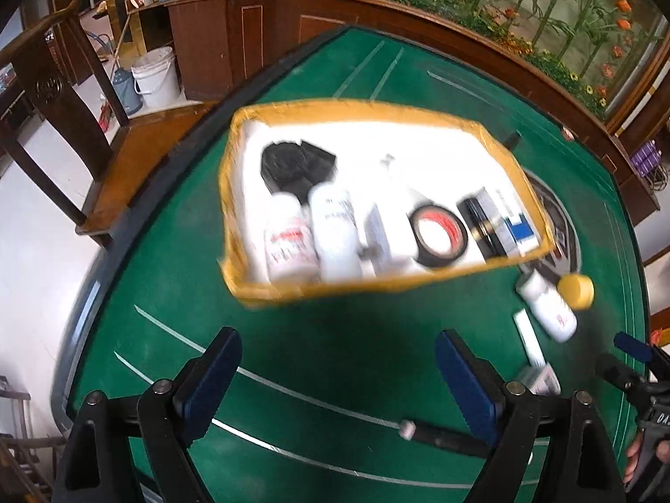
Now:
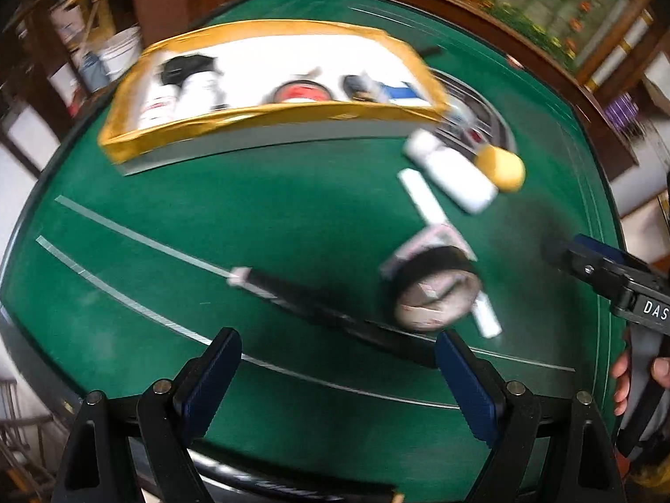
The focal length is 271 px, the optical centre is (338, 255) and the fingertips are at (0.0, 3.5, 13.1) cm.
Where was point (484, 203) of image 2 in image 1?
[570, 334]
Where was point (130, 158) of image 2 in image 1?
[262, 306]
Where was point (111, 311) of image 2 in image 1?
[260, 458]
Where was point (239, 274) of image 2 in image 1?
[409, 429]
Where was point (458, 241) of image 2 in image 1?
[553, 379]
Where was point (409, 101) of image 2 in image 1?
[526, 242]
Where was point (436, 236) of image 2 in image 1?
[543, 380]
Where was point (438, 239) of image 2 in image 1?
[544, 383]
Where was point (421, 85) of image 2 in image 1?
[530, 215]
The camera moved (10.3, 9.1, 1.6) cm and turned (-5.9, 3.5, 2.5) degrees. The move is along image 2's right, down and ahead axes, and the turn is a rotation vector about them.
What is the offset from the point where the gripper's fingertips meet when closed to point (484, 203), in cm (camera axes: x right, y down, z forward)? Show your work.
In image 1: (570, 334)
Lens distortion: too large to triangulate
Estimated depth ≈ 19.1 cm
Right of the camera ≈ 11.7 cm
Down from the camera ≈ -4.2 cm
Offset = (right, down, depth) - fingertips = (11.7, -4.2, 19.1) - (0.0, 3.5, 13.1) = (11.7, -7.7, 6.0) cm
Would closing now pinch that exact spot? no
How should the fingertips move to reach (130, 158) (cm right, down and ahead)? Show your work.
In image 1: (262, 306)
Lens distortion: too large to triangulate
Estimated depth ≈ 15.2 cm
Right of the camera ≈ -15.9 cm
Down from the camera ≈ -7.4 cm
Offset = (right, down, depth) - fingertips = (-15.9, -7.4, 15.2) - (0.0, 3.5, 13.1) = (-15.9, -10.9, 2.1) cm
Would closing now pinch that exact spot? no
